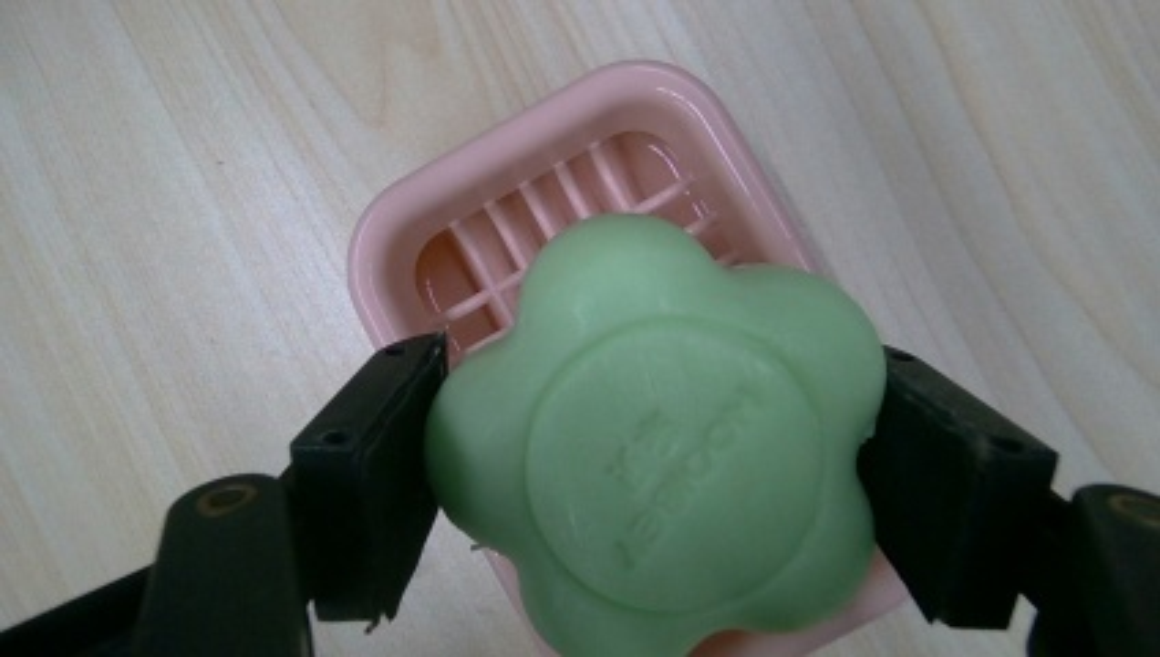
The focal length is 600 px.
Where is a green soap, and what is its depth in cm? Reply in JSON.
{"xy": [649, 428], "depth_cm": 7.0}
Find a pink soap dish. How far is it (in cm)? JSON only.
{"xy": [625, 143], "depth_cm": 12.7}
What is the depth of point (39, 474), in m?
0.16
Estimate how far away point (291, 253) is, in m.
0.15
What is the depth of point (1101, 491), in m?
0.06
